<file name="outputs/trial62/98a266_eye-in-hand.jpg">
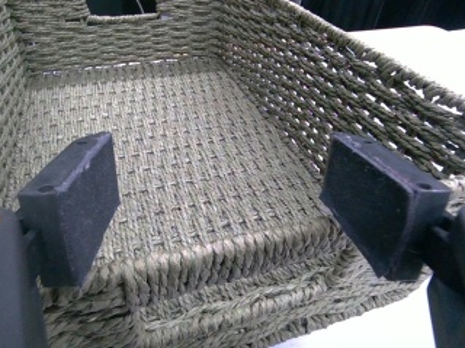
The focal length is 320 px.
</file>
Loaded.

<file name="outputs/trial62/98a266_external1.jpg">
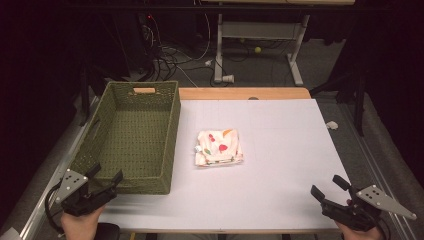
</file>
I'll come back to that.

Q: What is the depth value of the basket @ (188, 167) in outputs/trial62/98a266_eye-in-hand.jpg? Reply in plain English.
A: Roughly 27.7cm.
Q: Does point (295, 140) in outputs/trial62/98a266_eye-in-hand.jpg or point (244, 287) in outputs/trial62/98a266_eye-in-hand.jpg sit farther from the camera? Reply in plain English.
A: Point (295, 140) in outputs/trial62/98a266_eye-in-hand.jpg is further.
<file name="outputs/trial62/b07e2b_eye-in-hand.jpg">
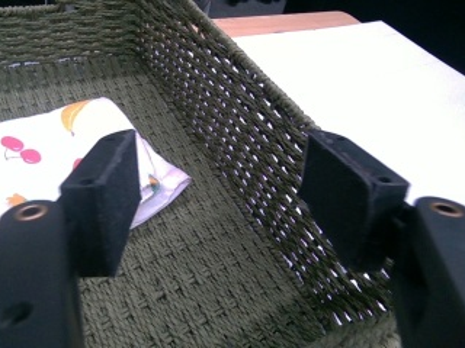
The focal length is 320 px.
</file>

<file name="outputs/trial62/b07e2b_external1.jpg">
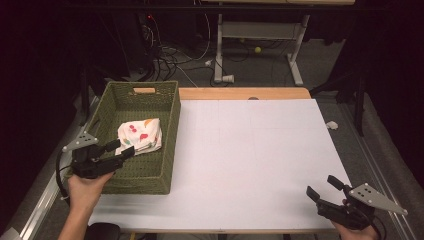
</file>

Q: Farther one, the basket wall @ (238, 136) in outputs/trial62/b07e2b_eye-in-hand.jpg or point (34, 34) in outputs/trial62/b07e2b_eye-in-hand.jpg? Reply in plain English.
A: Looks like point (34, 34) in outputs/trial62/b07e2b_eye-in-hand.jpg.
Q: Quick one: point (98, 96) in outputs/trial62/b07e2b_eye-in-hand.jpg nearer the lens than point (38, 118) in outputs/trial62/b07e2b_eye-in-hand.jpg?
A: no
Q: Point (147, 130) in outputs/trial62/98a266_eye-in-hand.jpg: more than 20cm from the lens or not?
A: yes
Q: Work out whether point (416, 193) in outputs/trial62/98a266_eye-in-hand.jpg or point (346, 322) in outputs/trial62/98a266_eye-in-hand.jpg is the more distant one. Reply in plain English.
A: point (346, 322) in outputs/trial62/98a266_eye-in-hand.jpg
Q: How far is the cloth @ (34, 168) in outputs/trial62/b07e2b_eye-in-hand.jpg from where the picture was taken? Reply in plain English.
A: Somewhere near 22.6cm.
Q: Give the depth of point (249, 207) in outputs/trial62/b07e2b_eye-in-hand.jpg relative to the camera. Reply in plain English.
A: Point (249, 207) in outputs/trial62/b07e2b_eye-in-hand.jpg sits about 27.6cm away.
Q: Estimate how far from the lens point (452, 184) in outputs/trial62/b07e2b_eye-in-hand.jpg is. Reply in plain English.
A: It's about 38.6cm away.
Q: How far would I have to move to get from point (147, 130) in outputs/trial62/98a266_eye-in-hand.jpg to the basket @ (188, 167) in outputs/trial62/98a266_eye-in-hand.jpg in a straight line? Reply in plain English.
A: Roughly 7.1cm in a straight line.
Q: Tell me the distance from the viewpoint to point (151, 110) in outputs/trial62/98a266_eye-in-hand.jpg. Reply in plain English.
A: I'd estimate 34.0cm.
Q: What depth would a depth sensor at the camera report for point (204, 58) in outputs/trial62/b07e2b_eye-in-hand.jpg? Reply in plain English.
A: Approximately 26.2cm.
